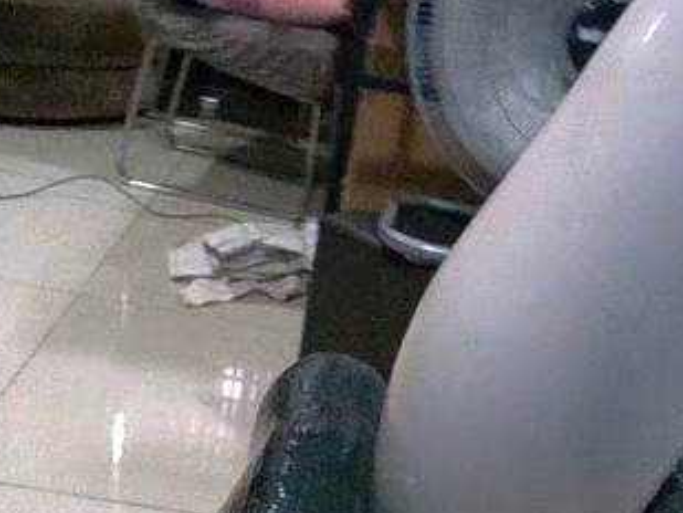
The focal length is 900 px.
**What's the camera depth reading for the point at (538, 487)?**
6.1 cm.

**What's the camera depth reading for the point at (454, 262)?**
7.1 cm.

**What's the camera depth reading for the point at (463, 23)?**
105.8 cm.

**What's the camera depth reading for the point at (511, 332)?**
6.1 cm.

